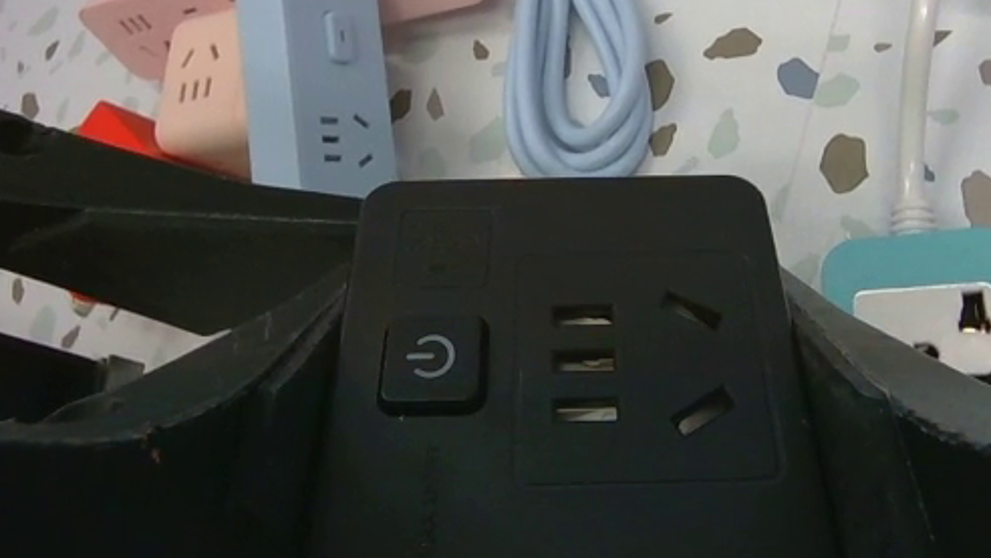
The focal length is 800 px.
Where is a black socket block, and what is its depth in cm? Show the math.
Location: (617, 472)
Edges: (330, 410), (799, 398)
Apparent span = √((799 − 330)² + (410 − 398)²) = 469 px
True span ≈ 5.7 cm
Depth = focal length × true span ÷ apparent span = 800 × 5.7 ÷ 469 = 9.7 cm
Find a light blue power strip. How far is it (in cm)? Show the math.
Location: (321, 137)
Edges: (244, 68), (381, 56)
Apparent span = √((381 − 244)² + (68 − 56)²) = 138 px
True span ≈ 4.6 cm
Depth = focal length × true span ÷ apparent span = 800 × 4.6 ÷ 138 = 26.7 cm
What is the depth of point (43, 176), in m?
0.130
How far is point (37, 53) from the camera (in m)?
0.442
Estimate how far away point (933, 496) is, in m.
0.060
